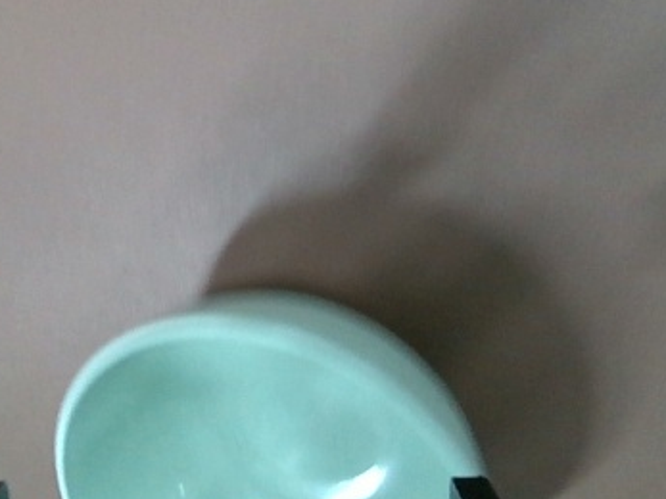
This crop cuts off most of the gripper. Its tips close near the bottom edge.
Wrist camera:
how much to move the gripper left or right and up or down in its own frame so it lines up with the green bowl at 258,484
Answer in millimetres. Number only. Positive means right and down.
(3, 43)

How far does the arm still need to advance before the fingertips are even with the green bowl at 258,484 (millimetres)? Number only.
89

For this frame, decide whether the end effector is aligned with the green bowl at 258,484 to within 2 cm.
No

